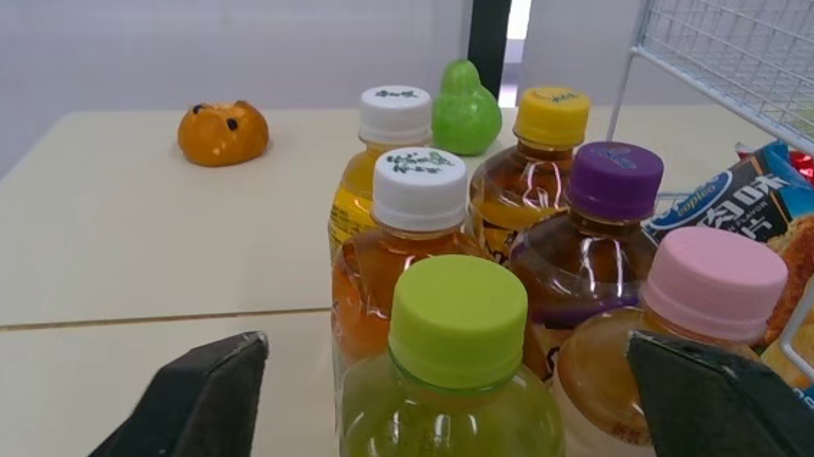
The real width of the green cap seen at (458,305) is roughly 29 millimetres.
